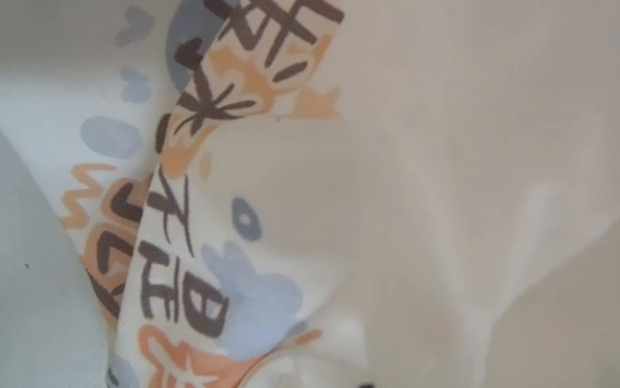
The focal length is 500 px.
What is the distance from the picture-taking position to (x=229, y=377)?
0.548ft

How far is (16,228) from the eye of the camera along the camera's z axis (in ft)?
0.75

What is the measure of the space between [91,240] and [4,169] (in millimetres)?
50

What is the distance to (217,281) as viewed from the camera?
15.9cm

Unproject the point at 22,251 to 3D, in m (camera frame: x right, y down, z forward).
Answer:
(-0.113, 0.019, 0.230)

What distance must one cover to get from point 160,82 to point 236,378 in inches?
3.91

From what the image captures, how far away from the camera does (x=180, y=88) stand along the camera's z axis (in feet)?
0.63

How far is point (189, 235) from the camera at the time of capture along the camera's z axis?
16.2cm

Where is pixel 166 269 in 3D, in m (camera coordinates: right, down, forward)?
(-0.042, 0.020, 0.169)

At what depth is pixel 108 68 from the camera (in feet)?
0.62

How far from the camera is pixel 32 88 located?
18.7cm

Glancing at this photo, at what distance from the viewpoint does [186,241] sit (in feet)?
0.53

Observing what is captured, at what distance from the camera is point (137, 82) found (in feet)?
0.62

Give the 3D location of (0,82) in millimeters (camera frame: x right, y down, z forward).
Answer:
(-102, -37, 185)
